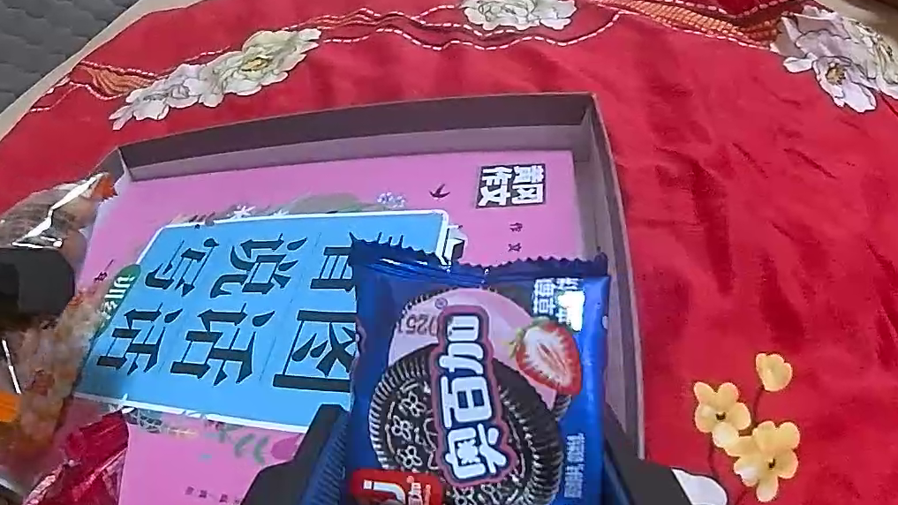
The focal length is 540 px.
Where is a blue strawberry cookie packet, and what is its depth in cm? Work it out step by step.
Position in the image: (480, 367)
Edge pixels: (351, 408), (601, 415)
Span in pixels = √((601 − 351)² + (415 − 408)²) = 250 px
Real span ≈ 5.0 cm
Depth = focal length × real span / span in pixels = 540 × 5.0 / 250 = 10.8 cm
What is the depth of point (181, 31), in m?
0.52
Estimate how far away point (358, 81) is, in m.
0.35
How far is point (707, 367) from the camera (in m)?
0.17
